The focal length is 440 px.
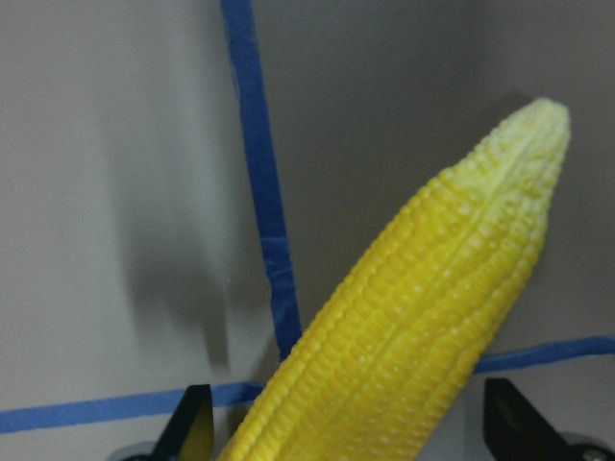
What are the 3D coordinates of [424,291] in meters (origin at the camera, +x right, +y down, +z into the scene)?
(0.032, 0.017, 0.125)

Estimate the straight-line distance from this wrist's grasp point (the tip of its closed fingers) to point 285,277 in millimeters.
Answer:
47

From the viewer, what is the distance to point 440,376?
0.129 meters

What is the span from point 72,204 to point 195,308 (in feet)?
0.192

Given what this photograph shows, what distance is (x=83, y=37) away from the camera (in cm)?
14.8

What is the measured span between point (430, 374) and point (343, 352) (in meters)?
0.026

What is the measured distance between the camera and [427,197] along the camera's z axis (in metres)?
0.131

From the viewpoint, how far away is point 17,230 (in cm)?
16.2

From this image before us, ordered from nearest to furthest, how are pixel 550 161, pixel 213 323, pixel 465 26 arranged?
pixel 550 161 < pixel 465 26 < pixel 213 323

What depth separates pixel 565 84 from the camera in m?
0.154

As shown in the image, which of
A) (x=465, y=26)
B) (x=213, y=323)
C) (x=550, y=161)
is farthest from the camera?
(x=213, y=323)

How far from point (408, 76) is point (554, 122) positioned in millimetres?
50

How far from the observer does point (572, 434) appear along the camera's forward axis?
7.25 inches

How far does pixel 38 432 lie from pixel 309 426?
0.121 m

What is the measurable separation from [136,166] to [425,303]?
4.27 inches

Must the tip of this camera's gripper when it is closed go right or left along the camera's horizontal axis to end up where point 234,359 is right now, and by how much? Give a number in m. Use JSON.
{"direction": "left", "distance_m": 0.042}

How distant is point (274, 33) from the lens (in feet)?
0.489

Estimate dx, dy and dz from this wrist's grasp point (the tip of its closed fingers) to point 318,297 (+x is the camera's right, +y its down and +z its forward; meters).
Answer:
(-0.009, -0.033, 0.009)

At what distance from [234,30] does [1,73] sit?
0.266 ft

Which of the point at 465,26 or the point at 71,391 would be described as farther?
the point at 71,391

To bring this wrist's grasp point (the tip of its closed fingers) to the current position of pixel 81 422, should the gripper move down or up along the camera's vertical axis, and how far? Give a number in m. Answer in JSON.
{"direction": "down", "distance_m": 0.019}

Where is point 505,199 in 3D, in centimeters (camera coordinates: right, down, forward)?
(5.4, -0.8, 12.3)

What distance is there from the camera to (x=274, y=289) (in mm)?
168

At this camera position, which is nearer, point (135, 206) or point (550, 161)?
point (550, 161)

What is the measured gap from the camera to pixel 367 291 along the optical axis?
13.2 cm

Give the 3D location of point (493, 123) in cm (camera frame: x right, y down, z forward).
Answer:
(6.4, -3.8, 15.7)
